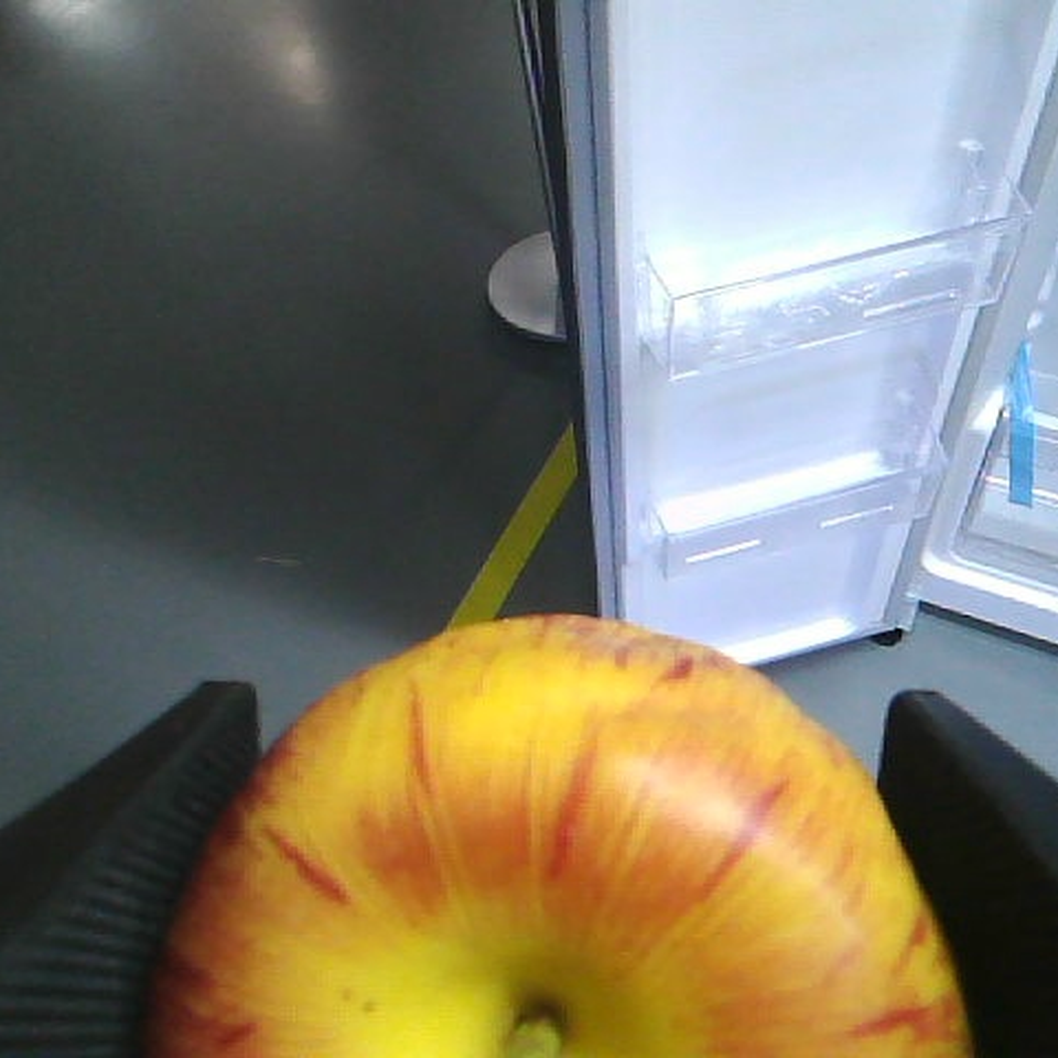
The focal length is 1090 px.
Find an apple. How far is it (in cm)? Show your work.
Position in the image: (552, 836)
Edge pixels: (212, 836), (893, 836)
Size in pixels = 893 − 212 = 681 px
Actual size ≈ 5.8 cm
Depth = focal length × actual size ÷ size in pixels = 1090 × 5.8 ÷ 681 = 9.3 cm
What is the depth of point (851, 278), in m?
0.81
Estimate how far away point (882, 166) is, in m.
0.79
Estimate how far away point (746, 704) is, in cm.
9.6
